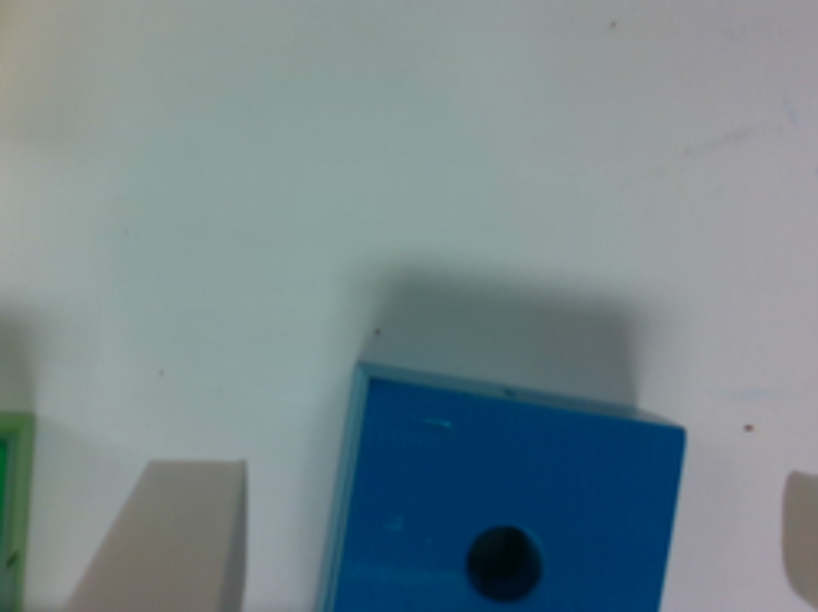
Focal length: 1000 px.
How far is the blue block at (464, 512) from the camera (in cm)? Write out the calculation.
Physical size ≈ 7.1 cm
Opposite edges: (340, 493), (669, 545)
Size in pixels = √((669 - 340)² + (545 - 493)²) = 333 px
Distance = focal length · physical size / size in pixels = 1000 · 7.1 / 333 = 21.3 cm
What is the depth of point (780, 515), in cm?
24.9
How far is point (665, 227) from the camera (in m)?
0.248
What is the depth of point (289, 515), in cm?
24.3
